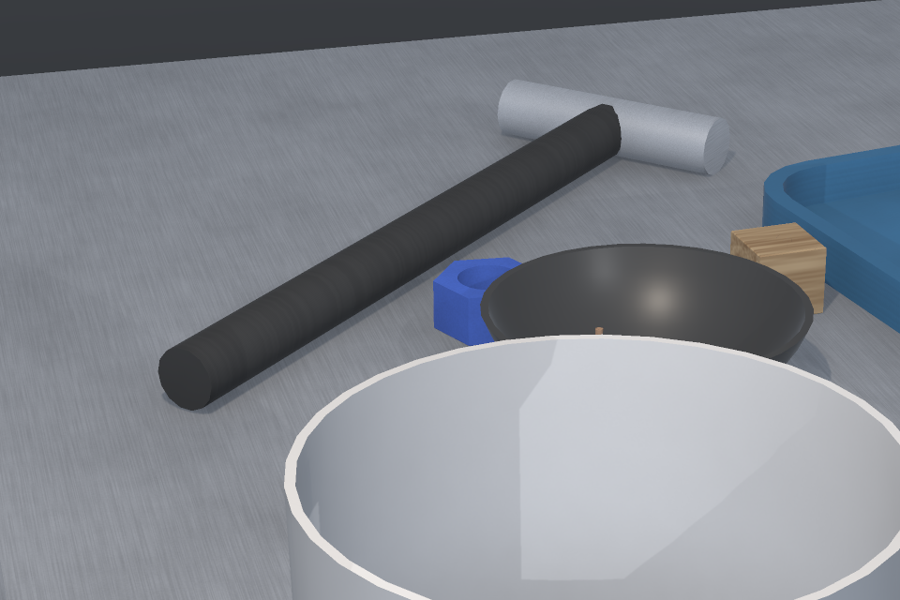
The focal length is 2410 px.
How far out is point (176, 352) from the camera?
2.897ft

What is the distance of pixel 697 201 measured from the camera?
3.547 feet

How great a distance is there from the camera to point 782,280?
907mm

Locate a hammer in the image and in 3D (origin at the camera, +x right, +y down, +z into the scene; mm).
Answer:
[442,228], at (-3, -30, 1001)

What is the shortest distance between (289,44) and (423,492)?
8.917 ft

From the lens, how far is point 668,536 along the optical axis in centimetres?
73.8

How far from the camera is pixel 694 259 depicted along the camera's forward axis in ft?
3.07

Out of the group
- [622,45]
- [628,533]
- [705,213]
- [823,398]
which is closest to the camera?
[823,398]

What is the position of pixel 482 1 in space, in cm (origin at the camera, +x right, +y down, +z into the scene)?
(4.8, -44.4, 357.9)

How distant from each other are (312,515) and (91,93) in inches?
23.65

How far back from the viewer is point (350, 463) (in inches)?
27.16

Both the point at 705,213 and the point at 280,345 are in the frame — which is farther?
the point at 705,213

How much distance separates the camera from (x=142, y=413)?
890 millimetres

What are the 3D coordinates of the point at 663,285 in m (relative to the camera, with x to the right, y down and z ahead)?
(0.083, -0.006, 0.937)

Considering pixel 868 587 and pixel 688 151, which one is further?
pixel 688 151

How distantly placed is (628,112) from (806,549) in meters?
0.44

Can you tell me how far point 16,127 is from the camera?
46.57 inches

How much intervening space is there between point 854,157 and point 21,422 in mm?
399
